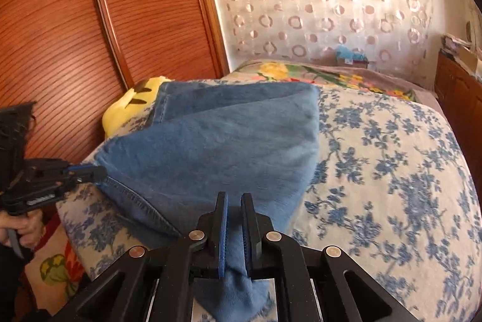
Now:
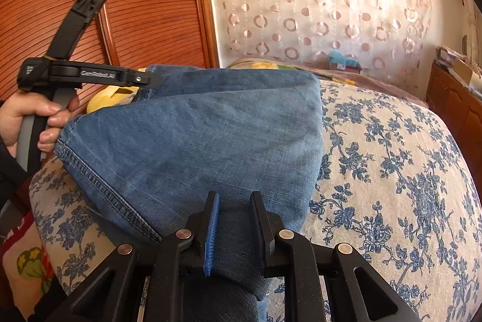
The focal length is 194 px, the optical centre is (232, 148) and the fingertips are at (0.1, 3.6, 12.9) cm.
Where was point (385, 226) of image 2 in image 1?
[375, 224]
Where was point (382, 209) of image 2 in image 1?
[373, 208]
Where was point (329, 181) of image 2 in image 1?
[325, 185]
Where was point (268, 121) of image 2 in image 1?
[268, 132]
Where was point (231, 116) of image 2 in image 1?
[236, 132]
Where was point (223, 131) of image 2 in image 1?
[230, 145]
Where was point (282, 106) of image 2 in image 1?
[280, 118]
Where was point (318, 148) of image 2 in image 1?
[314, 151]
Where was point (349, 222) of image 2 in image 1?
[341, 220]
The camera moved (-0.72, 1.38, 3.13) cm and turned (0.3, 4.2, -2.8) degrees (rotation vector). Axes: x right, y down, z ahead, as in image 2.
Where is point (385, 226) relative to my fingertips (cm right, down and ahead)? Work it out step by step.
Match in image 1: (375, 224)
Lens distortion: too large to triangulate
Estimated depth: about 11.7 cm
Right of the camera: about 13.0 cm
Down from the camera: about 6.6 cm
From the fingertips = (right, down, depth) - fingertips = (13.0, 6.6, 11.7) - (0.1, 3.6, 12.9) = (12.9, 3.0, -1.2) cm
Between the fingers? no
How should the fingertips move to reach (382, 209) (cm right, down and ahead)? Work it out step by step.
Match in image 1: (373, 208)
Lens distortion: too large to triangulate
Estimated depth: about 13.0 cm
Right of the camera: about 13.5 cm
Down from the camera: about 5.5 cm
From the fingertips = (right, down, depth) - fingertips = (13.5, 5.5, 13.0) - (0.1, 3.6, 12.9) = (13.4, 1.9, 0.1) cm
Between the fingers? no
